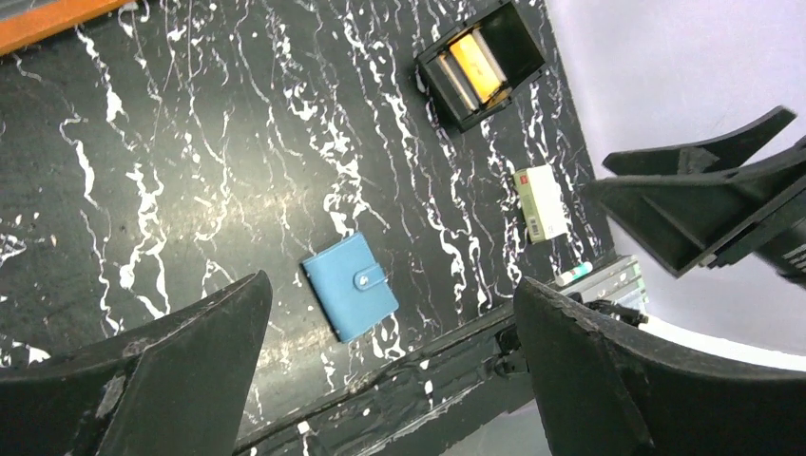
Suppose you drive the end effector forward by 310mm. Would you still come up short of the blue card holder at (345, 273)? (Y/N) N.
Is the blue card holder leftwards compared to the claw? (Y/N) Y.
